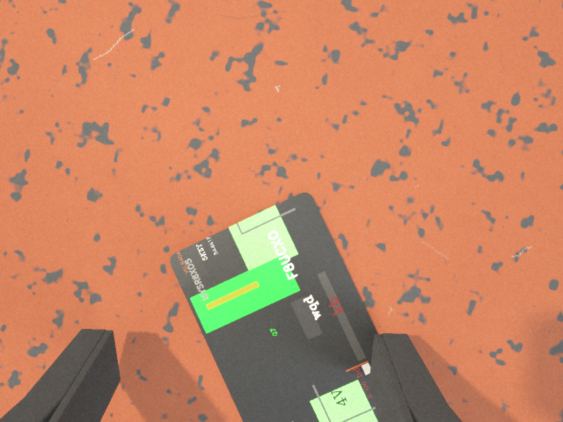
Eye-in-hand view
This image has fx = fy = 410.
Prompt: Please tell me the depth of the card at (282,316) as seen from the camera. Report lengths in centimeters.
Response: 14.0

Prompt: how far away is point (287,222) from the camera in this shot
Report lengths in centimeters.
Response: 14.0

Prompt: how far between point (263,228) and the card at (282,316)
Report lengths in centimeters.
Response: 3.1

Prompt: Estimate depth: point (263,228). Report lengths in centimeters.
Response: 14.1

Prompt: How far away from the viewer does point (560,304) sit? Report lengths in centimeters.
Response: 13.8

